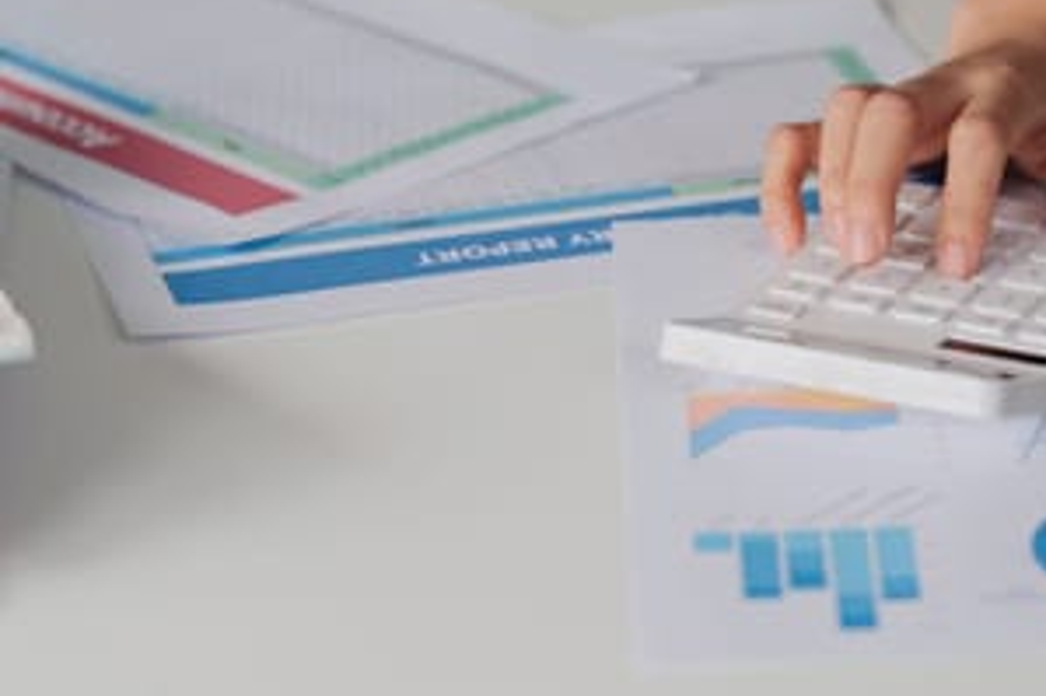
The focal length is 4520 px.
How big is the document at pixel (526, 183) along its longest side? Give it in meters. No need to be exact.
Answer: 0.3 m.
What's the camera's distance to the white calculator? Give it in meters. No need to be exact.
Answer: 1.4 m.
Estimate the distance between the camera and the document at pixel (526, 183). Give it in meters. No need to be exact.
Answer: 1.6 m.
